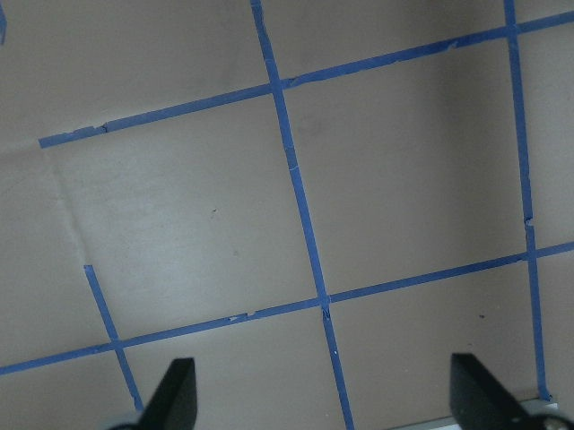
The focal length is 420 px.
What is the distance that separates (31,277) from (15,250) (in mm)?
34

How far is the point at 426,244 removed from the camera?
463 mm

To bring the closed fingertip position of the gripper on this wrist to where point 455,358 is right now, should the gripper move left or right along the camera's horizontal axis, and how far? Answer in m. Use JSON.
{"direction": "right", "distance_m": 0.045}

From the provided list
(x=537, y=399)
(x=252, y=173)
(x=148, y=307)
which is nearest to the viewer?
(x=252, y=173)

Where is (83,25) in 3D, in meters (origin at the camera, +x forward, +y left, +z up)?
(0.402, 0.199, 0.184)

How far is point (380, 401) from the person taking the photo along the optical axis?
0.513 metres

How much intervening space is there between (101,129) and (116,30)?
98 millimetres

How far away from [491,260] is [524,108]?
0.545ft

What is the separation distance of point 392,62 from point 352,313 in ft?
0.908

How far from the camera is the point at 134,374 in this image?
19.61 inches

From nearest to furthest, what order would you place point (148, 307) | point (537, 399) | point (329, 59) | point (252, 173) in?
1. point (329, 59)
2. point (252, 173)
3. point (148, 307)
4. point (537, 399)

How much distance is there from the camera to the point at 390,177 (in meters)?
0.444

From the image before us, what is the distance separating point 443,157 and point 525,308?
20.9 centimetres

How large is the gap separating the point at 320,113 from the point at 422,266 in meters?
0.205

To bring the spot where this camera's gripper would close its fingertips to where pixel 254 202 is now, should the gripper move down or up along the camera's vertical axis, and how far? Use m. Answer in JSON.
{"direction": "up", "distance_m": 0.072}

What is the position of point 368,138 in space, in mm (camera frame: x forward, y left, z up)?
(433, -82, 80)

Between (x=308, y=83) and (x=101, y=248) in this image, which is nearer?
(x=308, y=83)

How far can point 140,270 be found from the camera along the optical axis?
46.6 cm

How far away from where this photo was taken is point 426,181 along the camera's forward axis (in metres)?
0.445

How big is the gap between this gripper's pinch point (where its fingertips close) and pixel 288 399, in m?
0.389

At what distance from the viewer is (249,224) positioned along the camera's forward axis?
0.455m

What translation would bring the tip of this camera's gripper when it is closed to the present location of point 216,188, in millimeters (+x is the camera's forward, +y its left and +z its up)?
(284, 89, 86)

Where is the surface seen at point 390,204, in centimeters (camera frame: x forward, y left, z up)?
(45.1, -11.0, 1.1)

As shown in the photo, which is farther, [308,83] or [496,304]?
[496,304]

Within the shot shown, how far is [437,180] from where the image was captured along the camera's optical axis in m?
0.445

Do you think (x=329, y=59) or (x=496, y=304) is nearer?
(x=329, y=59)

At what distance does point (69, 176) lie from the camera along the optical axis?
0.439 metres
